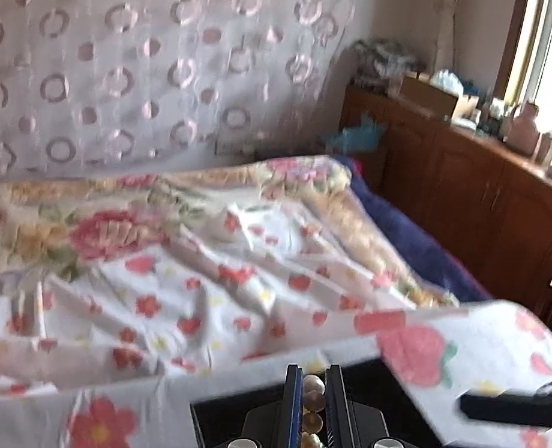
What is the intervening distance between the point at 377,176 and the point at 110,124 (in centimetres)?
137.7

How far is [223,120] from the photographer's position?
6.317ft

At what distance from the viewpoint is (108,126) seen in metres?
1.678

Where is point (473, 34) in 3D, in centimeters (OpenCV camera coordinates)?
(103.0, -110.1, 163.5)

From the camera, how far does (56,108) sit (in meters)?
1.508

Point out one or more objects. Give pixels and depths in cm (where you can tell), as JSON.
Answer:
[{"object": "bed", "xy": [171, 260], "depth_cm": 81.8}, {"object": "white pearl necklace", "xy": [314, 419]}, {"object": "wooden cabinet", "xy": [507, 188], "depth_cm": 121.8}]

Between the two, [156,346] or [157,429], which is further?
[156,346]

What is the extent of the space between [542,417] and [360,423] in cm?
12.2

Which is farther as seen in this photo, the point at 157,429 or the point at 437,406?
the point at 437,406

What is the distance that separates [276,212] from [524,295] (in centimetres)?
98.8

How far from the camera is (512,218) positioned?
1207 millimetres

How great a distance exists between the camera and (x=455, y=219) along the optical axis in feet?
4.833

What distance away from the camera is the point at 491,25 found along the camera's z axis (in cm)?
152.1

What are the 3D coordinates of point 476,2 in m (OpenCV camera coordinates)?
(1.037, -1.292, 1.556)

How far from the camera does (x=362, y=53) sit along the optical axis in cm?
194.7

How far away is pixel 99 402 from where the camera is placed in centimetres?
22.7

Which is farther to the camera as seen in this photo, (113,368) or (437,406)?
(113,368)

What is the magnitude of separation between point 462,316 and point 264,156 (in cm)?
182.3
